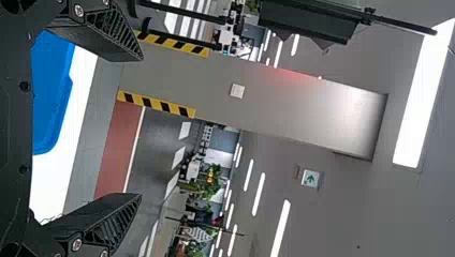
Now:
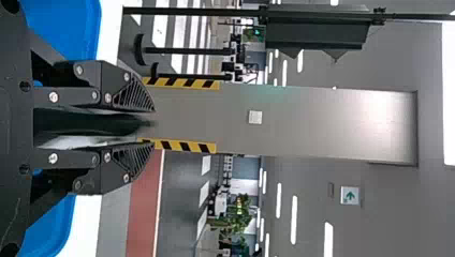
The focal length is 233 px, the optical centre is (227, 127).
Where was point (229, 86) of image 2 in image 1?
[217, 56]
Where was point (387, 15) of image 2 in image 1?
[375, 17]
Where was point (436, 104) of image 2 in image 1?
[400, 108]
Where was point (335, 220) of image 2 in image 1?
[293, 198]
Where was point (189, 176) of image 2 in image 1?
[166, 138]
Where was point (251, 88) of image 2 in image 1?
[239, 62]
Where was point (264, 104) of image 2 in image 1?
[248, 80]
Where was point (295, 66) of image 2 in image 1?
[289, 49]
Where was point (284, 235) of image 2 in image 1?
[247, 207]
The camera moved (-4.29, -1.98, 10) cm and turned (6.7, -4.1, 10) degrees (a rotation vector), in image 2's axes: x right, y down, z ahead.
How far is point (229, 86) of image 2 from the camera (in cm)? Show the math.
Same point in image 1: (217, 56)
Lens distortion: small
With the camera's turn undone = (217, 56) rotated by (-6.7, 4.1, -10) degrees = (224, 86)
Shift in x = 224 - 229 = -5 px, too small to triangulate
Estimated depth ~ 227.4 cm
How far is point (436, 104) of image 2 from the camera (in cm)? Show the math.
Same point in image 1: (400, 108)
Lens distortion: small
With the camera's turn undone = (400, 108) rotated by (-6.7, 4.1, -10) degrees = (421, 102)
Shift in x = 421 - 436 = -15 px
Pixels from centre = 421 - 227 = 194 px
Depth = (focal length * move right - pixels from centre * move ahead) / shift = (233 * (-4.29) - 194 * 10) / (-15) = (-999.57 - 1940) / (-15) = -2939.57 / (-15) = 196.0 cm
